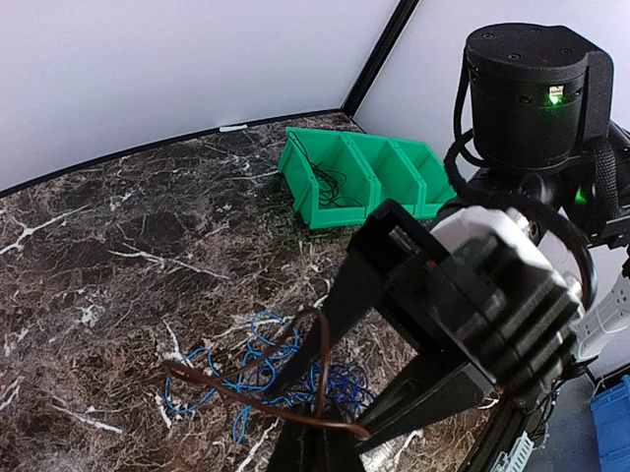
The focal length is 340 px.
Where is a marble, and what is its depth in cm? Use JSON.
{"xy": [141, 258], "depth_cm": 40.9}
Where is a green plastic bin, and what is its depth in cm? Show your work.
Location: (327, 149)
Edges: (285, 178), (376, 178)
Span in pixels = 376 − 285 = 91 px
Real span ≈ 15.5 cm
Distance from the camera = focal length × real span ÷ span in pixels = 340 × 15.5 ÷ 91 = 57.9 cm
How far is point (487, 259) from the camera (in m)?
0.072
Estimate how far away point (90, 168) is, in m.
0.455
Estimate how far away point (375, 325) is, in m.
0.481
